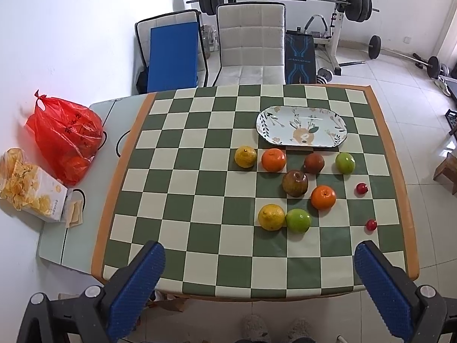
The object referred to as the patterned oval plate at pixel x=282, y=125 is roughly 0.275 m long.
Of the patterned oval plate at pixel x=282, y=125 and the yellow citrus fruit at pixel x=272, y=217, the more remote from the camera is the patterned oval plate.
The breadth of the green apple at pixel x=297, y=218 is about 0.058 m.
The breadth of the yellow citrus fruit at pixel x=272, y=217 is about 0.061 m.
The red plastic bag at pixel x=67, y=129 appears at a camera distance of 0.526 m.
Going straight from the patterned oval plate at pixel x=282, y=125 to the green apple at pixel x=297, y=218 covers 0.305 m.
